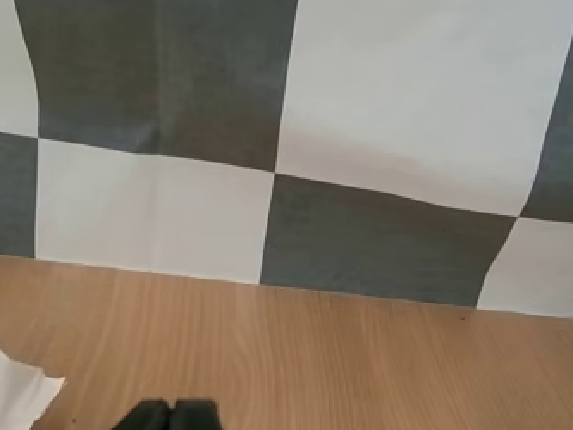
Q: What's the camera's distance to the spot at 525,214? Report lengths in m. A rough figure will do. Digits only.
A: 0.43
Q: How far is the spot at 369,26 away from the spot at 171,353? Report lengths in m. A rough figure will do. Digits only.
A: 0.21
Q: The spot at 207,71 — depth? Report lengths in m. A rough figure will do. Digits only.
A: 0.38
